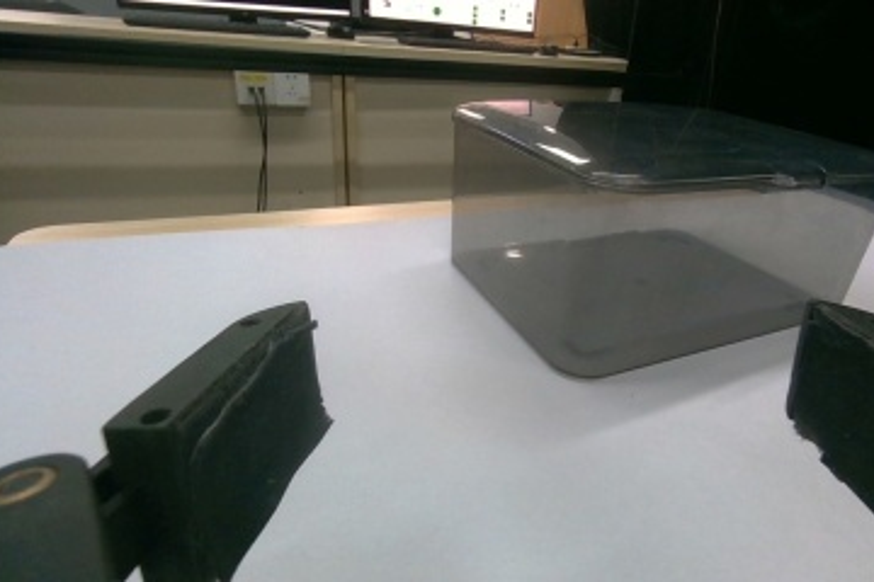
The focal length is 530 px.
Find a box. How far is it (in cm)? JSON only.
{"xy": [661, 229], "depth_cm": 23.3}
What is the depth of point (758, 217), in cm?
25.8
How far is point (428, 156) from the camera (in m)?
1.61
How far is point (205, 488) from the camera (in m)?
0.06
